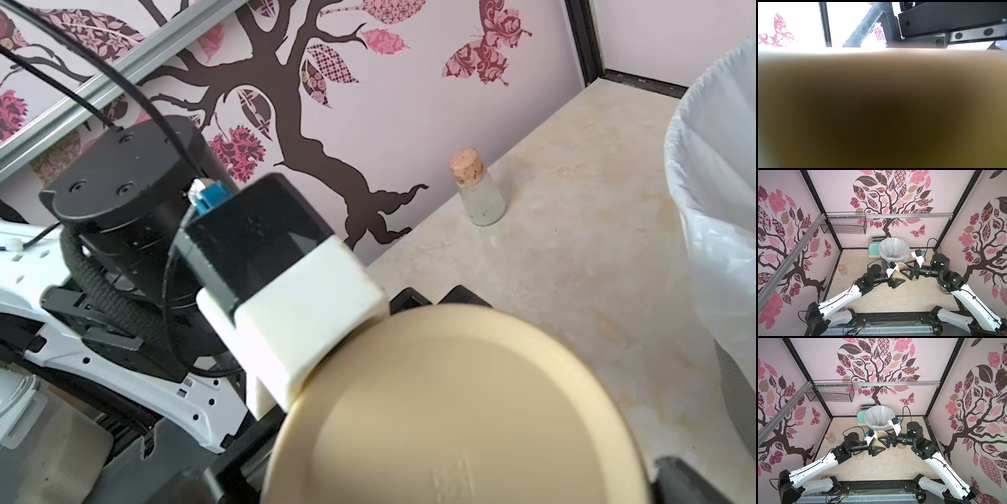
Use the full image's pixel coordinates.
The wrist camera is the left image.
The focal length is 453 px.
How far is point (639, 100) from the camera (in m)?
0.780
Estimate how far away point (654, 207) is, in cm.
61.9
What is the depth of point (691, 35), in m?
0.687
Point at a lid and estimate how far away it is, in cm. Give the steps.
Location: (458, 473)
Edges: (268, 477), (646, 477)
Apparent size = 646 - 268 = 378 px
Actual size ~ 7.7 cm
Distance from the camera = focal length * actual size / apparent size = 453 * 7.7 / 378 = 9.2 cm
